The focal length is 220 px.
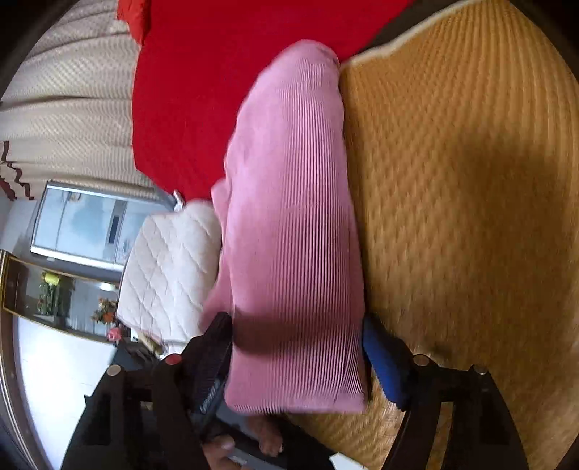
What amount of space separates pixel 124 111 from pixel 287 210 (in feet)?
2.927

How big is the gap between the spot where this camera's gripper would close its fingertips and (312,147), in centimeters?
10.4

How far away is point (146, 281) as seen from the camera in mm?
695

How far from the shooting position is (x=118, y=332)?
1.004 metres

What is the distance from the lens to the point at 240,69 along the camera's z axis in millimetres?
275

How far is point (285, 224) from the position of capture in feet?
0.407

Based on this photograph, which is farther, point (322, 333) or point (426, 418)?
point (322, 333)

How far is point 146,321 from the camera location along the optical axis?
65.3 centimetres

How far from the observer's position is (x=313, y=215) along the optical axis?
124 millimetres

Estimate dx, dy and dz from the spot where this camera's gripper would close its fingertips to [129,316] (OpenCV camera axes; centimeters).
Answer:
(-62.7, 21.7, 53.8)

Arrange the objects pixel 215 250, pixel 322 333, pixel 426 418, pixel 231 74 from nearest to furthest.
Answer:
pixel 426 418, pixel 322 333, pixel 231 74, pixel 215 250

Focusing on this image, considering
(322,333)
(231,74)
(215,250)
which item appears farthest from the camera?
(215,250)

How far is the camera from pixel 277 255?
12.2 cm

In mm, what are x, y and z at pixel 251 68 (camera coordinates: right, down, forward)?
(-64, -298, 269)

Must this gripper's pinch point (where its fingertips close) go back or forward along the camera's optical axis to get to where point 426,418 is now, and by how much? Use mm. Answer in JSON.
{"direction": "back", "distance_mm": 87}

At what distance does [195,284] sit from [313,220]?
50.6cm

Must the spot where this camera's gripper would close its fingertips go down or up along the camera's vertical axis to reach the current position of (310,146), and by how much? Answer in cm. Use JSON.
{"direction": "up", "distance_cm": 10.3}

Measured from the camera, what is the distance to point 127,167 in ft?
2.578

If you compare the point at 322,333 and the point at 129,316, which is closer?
the point at 322,333

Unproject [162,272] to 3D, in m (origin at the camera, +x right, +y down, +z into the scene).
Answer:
(-0.446, 0.077, 0.679)

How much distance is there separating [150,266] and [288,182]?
2.557 feet

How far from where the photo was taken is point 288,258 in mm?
120

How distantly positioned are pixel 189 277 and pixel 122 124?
69.1 centimetres

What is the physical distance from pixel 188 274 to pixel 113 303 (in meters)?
1.135

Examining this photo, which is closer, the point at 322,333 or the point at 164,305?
the point at 322,333

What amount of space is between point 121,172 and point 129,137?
0.798 ft

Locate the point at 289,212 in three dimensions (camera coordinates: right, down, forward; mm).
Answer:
(0, -22, 125)
